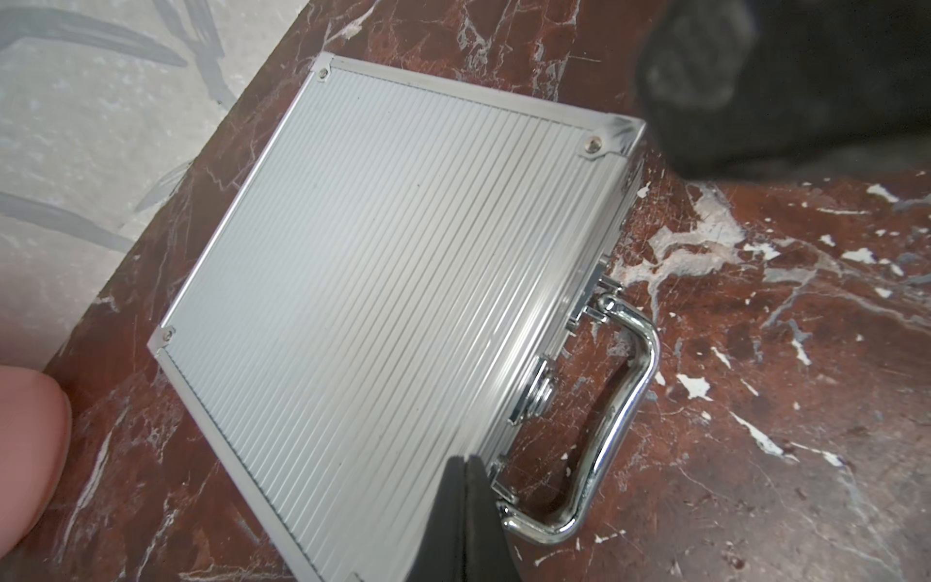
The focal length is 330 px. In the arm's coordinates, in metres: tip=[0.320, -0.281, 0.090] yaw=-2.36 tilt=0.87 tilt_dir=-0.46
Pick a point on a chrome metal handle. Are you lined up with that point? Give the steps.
Chrome metal handle: pixel (557, 528)
Going straight down, the gripper lands at: (520, 448)
Offset right in the image: about 0.016 m
Offset up in the image: about -0.031 m
Image right, in the arm's axes = (cos(yaw), sin(yaw)) = (cos(-2.36), sin(-2.36)) = (-0.710, -0.704)
Image up, in the arm's axes = (-sin(yaw), cos(yaw)) = (0.704, -0.710)
Move = offset right * image right + offset up * image up = 0.016 * (-0.710, -0.704) + (-0.031) * (0.704, -0.710) = (-0.033, 0.011) m
New position = tip + move = (0.320, -0.281) + (-0.033, 0.011) = (0.287, -0.270) m
Distance to move = sqrt((-0.033)^2 + 0.011^2) = 0.035 m
Lined up (within 0.02 m)? 0.035 >= 0.02, so no
